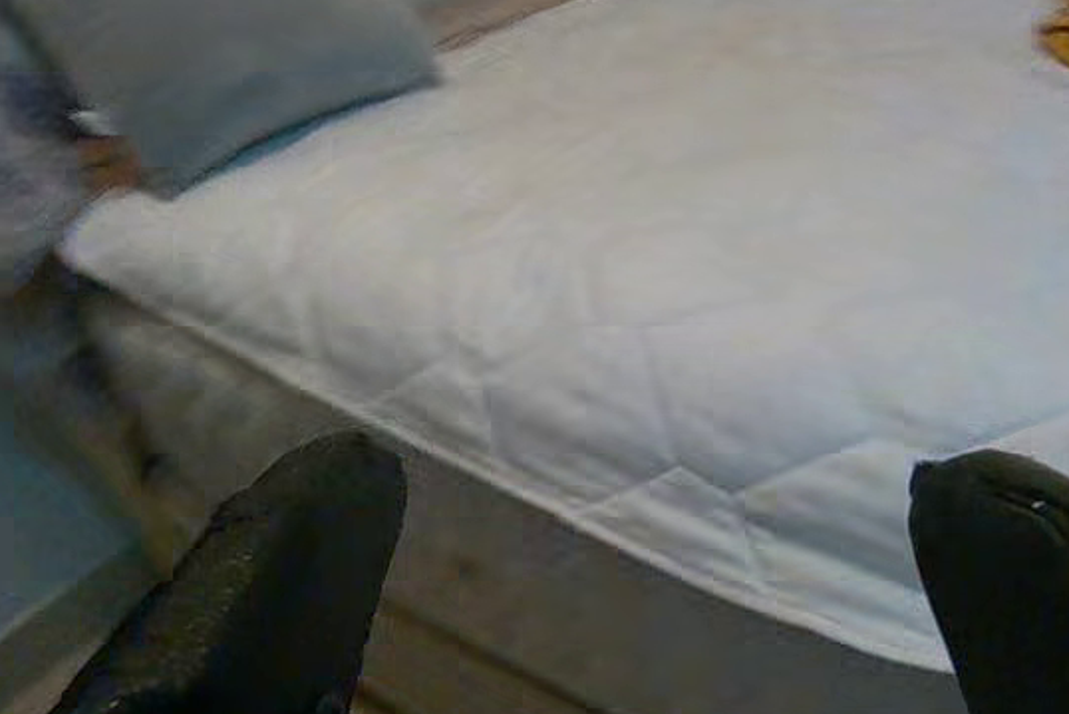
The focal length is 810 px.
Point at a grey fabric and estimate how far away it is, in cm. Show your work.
Location: (209, 48)
Edges: (62, 69), (432, 69)
Size in the image = 432 − 62 = 370 px
Real size ≈ 38.0 cm
Depth = focal length × real size ÷ size in the image = 810 × 38.0 ÷ 370 = 83.2 cm
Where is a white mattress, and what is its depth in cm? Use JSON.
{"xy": [726, 243], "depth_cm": 54.7}
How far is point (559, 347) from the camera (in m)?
0.506
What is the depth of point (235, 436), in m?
0.743
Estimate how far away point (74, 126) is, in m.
0.794
